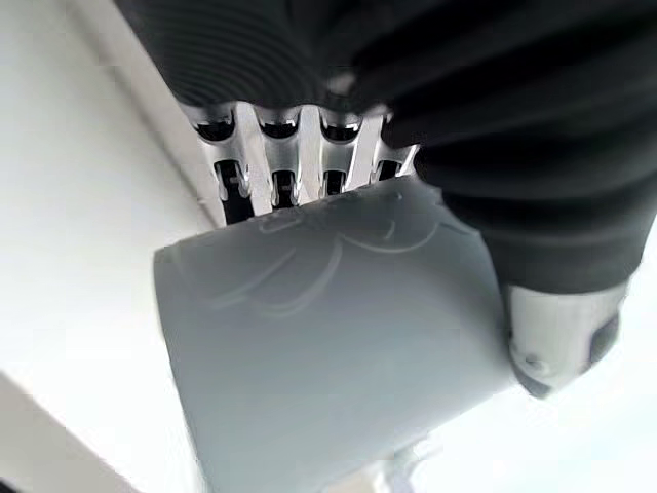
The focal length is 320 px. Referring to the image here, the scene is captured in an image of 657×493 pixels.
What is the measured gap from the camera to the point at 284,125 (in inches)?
4.93

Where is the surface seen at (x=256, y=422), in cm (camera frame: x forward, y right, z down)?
(8.0, -2.0, 4.0)

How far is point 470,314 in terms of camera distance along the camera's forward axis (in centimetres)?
9.0

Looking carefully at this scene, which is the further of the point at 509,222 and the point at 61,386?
the point at 61,386

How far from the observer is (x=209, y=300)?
0.087m

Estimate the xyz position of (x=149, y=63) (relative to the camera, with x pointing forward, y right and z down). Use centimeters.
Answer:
(73.3, -42.7, -45.9)

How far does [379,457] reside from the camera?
9.2cm

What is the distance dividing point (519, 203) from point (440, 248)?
30mm

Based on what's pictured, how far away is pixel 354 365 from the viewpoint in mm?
86

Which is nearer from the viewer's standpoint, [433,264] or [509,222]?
[509,222]

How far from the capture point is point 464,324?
90mm

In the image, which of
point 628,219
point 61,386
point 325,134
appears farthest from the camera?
point 61,386

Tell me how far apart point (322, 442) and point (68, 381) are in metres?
0.202

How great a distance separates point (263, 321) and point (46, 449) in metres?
0.207

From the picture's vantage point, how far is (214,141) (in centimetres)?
11.8

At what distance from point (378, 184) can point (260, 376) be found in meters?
0.072

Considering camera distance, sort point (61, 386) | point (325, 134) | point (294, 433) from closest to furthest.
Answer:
point (294, 433), point (325, 134), point (61, 386)

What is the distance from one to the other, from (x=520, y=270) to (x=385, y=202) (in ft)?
0.145

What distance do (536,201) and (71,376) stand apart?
0.866 feet

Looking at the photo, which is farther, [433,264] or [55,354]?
[55,354]

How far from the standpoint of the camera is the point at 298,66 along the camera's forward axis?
0.064 meters

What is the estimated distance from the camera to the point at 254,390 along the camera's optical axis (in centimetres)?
8.1

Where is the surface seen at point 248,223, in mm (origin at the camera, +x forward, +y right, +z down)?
(102, -28, -13)
